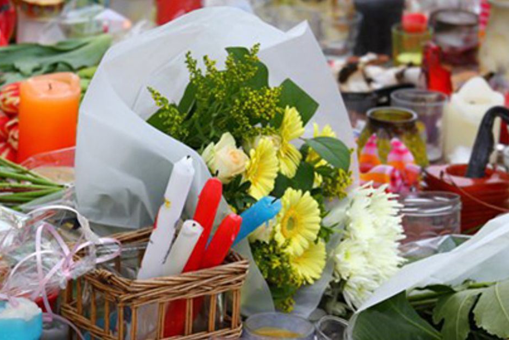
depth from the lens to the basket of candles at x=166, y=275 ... 1.58 m
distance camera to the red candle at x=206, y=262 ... 1.59 m
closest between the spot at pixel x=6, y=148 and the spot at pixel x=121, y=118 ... The spot at pixel x=121, y=118
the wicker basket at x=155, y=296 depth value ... 1.55 m
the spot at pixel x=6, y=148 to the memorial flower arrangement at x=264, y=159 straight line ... 0.63 m
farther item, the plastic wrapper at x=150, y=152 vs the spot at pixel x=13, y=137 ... The spot at pixel x=13, y=137
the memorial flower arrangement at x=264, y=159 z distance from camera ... 1.66 m
